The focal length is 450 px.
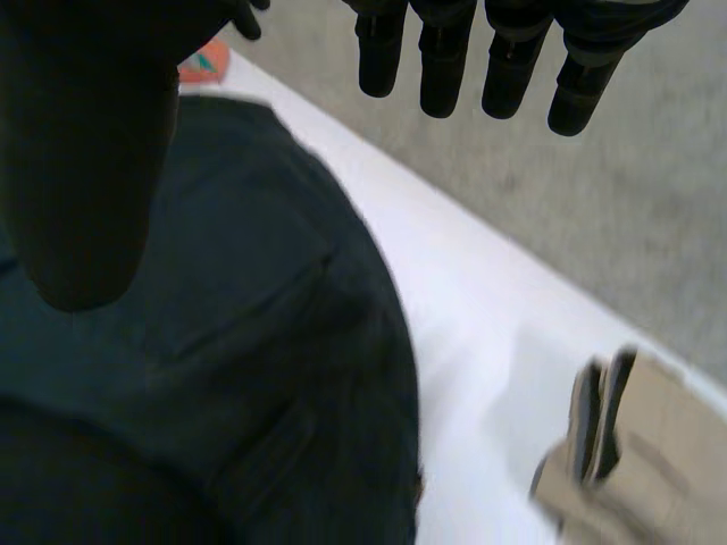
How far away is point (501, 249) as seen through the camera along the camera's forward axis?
0.662 meters

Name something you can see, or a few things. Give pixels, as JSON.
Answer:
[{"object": "folded beige cloth", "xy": [636, 454]}]

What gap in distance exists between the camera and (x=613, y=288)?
0.640 meters

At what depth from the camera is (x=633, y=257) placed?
61.5cm

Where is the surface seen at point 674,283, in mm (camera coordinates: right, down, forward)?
(425, 20, 598)

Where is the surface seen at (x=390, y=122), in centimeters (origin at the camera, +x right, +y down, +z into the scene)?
(5.1, -24.4, 74.5)

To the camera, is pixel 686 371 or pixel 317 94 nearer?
pixel 686 371

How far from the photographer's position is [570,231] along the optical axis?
648mm

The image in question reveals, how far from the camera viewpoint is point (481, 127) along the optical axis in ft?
2.198

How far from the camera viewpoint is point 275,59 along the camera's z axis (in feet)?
2.707

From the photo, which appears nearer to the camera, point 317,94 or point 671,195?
point 671,195

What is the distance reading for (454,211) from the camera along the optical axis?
69.5cm

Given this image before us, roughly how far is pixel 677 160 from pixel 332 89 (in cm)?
53.2

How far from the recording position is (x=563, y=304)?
2.024 feet

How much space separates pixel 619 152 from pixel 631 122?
3.9cm

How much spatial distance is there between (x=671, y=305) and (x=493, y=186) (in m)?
0.295

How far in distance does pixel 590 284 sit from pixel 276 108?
1.808 ft
